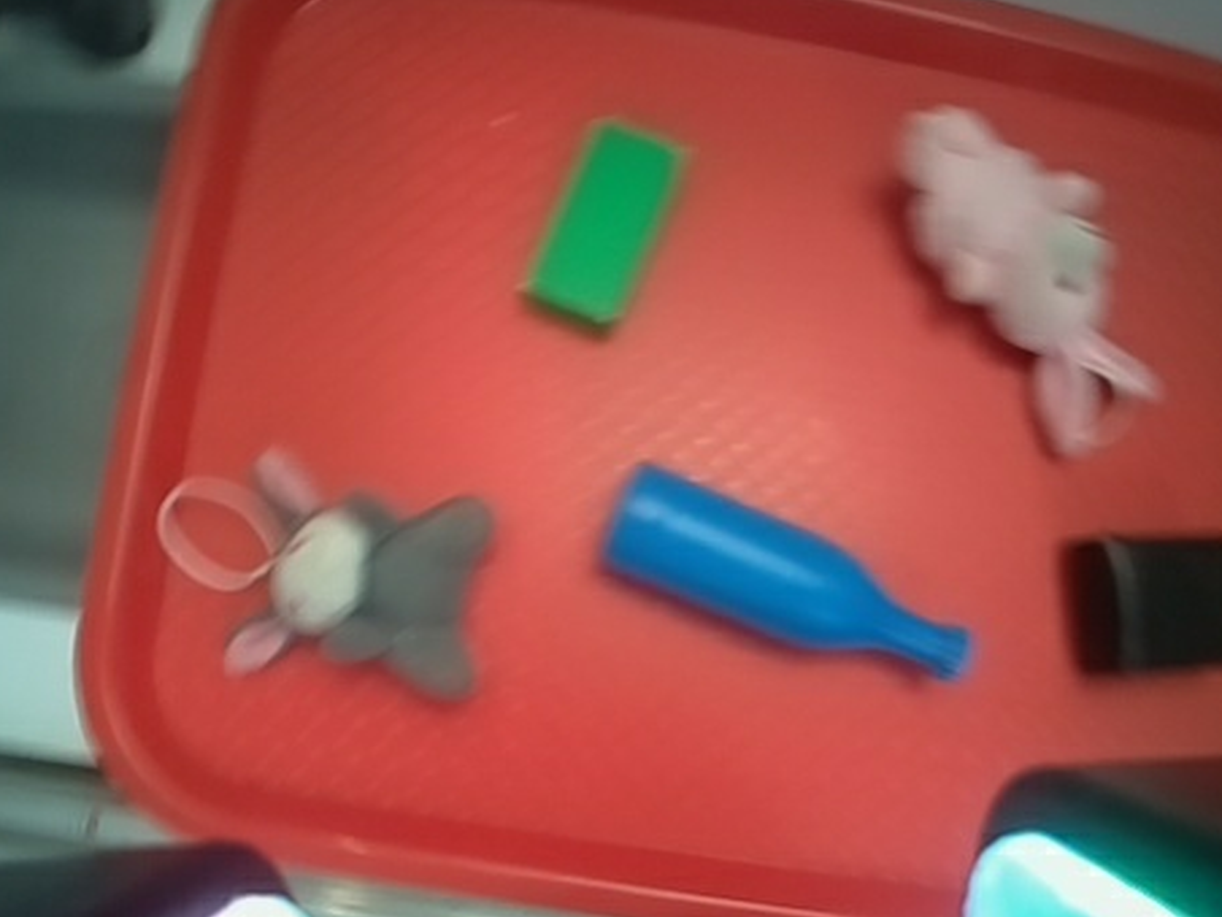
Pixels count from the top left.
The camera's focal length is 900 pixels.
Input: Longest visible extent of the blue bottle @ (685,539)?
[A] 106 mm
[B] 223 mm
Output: A
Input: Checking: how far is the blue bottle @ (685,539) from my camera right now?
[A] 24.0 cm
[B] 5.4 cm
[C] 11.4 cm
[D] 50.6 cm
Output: A
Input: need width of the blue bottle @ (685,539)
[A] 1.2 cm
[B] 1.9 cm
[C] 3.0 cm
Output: C
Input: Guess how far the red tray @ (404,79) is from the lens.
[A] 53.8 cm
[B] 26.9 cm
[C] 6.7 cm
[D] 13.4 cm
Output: B
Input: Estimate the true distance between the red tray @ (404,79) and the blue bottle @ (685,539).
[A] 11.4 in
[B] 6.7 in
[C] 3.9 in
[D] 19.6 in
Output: B
